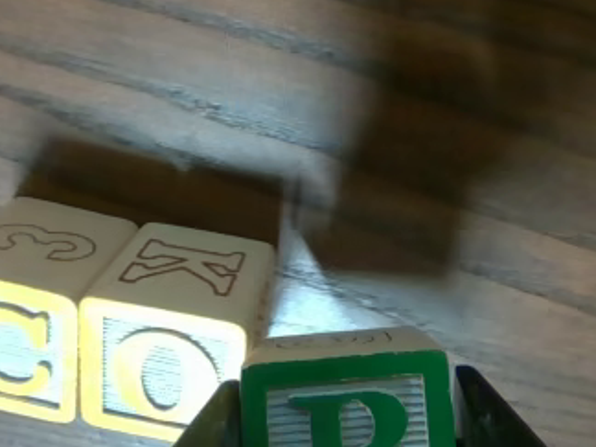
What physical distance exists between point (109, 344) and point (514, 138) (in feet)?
0.275

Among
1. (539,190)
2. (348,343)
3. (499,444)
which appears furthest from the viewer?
(539,190)

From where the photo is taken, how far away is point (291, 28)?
110 mm

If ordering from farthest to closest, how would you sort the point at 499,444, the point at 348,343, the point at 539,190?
the point at 539,190 → the point at 348,343 → the point at 499,444

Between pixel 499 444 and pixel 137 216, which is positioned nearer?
pixel 499 444

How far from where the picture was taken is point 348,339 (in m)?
0.096

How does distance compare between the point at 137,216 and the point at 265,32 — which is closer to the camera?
the point at 265,32

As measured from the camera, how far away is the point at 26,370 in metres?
0.114

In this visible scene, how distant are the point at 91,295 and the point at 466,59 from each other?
0.259ft

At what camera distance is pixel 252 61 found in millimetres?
113

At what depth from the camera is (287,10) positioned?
0.109 meters

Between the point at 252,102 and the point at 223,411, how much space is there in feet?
0.197

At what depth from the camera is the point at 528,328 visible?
129 millimetres

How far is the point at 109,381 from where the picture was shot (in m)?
0.112

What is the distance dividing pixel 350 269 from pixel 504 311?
0.035 metres

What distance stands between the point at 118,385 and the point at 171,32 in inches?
2.60

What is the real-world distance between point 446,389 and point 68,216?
8.5 cm

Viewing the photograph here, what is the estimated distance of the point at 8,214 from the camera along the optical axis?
12.6 cm

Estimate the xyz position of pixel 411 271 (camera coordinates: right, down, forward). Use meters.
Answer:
(0.025, 0.010, 0.128)

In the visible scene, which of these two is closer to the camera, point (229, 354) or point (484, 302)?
point (229, 354)

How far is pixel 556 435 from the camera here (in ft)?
0.462

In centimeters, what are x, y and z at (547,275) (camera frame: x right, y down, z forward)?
(5.3, 1.1, 12.3)

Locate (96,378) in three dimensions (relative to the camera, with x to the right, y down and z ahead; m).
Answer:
(-0.036, 0.028, 0.111)
